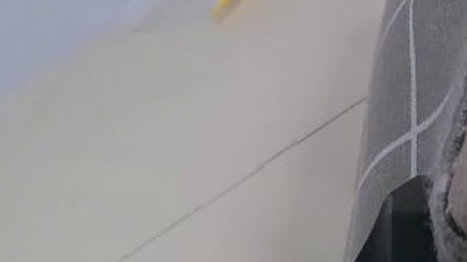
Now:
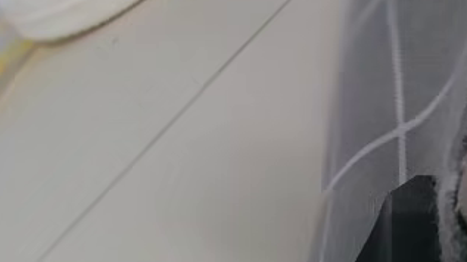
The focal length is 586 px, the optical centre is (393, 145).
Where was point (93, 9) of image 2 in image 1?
out of view
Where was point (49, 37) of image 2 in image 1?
out of view
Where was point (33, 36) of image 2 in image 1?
out of view
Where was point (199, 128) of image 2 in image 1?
hidden
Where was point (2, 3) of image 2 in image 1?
out of view
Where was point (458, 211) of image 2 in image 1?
on the gripper
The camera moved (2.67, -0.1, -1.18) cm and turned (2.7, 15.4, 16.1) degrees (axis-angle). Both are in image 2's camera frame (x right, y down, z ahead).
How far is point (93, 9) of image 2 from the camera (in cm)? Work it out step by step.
Same point in image 1: out of view, so can't triangulate
Depth by eye ≈ 37.5 cm
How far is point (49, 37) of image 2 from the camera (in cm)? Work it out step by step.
Same point in image 1: out of view, so can't triangulate
Depth by eye ≈ 38.9 cm
